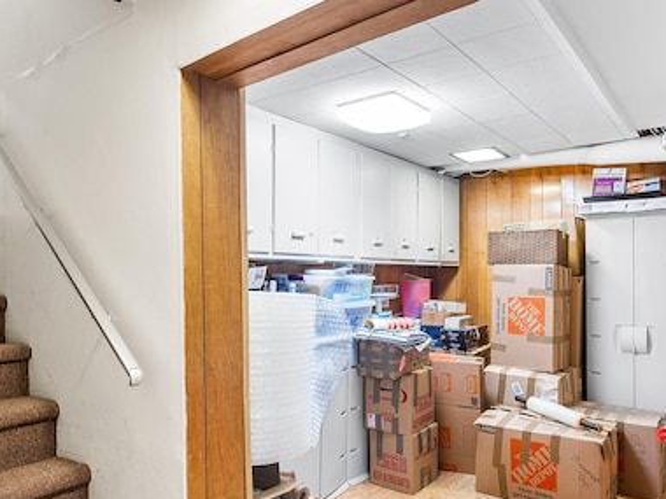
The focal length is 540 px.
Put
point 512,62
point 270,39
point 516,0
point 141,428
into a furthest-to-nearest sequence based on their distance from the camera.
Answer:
point 512,62 > point 516,0 > point 141,428 > point 270,39

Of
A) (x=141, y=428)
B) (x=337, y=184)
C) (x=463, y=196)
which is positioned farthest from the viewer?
(x=463, y=196)

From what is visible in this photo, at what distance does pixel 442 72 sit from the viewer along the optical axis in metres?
2.63

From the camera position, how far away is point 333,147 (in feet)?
11.9

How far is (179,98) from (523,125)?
2587 millimetres

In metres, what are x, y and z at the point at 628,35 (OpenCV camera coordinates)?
(1.26, -0.91, 2.25)

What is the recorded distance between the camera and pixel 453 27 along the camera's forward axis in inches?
84.8

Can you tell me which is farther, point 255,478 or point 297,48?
point 255,478

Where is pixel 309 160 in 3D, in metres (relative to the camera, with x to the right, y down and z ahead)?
(-0.14, -0.56, 3.42)

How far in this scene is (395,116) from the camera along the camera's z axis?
310 cm

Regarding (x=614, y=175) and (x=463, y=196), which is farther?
(x=463, y=196)

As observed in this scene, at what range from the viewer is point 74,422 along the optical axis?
1836 millimetres

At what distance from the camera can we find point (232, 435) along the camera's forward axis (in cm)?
159

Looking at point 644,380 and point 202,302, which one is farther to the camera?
point 644,380

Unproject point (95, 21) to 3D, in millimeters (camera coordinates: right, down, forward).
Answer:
(-756, -729, 1793)

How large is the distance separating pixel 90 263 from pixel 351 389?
6.69 feet

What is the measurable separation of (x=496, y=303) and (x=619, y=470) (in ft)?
4.44

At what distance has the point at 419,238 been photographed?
14.6 ft

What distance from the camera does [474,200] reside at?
16.5 feet

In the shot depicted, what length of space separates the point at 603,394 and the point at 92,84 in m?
3.92

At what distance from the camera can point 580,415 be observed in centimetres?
312

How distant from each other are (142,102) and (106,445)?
1.07m

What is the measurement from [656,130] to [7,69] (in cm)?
386
